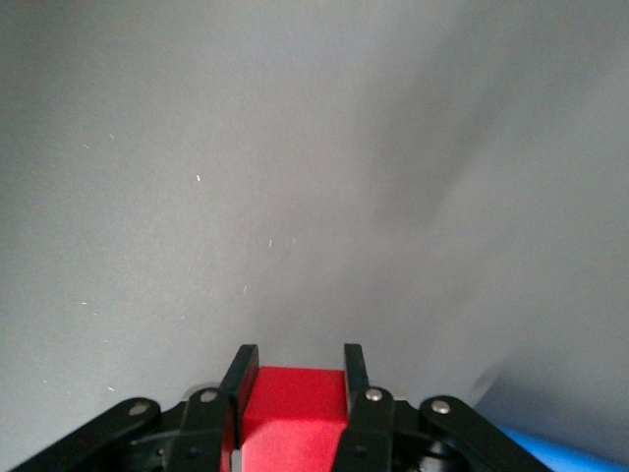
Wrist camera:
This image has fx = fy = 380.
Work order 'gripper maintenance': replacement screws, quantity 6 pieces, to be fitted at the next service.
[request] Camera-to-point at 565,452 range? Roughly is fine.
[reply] 34cm
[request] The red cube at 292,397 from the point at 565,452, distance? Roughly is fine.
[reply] 33cm
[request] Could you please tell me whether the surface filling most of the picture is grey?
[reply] Yes, the surface filling most of the picture is grey.
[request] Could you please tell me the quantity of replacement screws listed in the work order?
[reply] The work order lists 6 pieces.
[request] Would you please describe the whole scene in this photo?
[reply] A black gripper at the bottom of the view has a red block between its fingers. Behind it is a plain grey surface with a few small pale specks and soft shadows. Part of something blue shows in the lower right corner.
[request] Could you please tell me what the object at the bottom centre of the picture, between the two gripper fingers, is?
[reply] A red block.
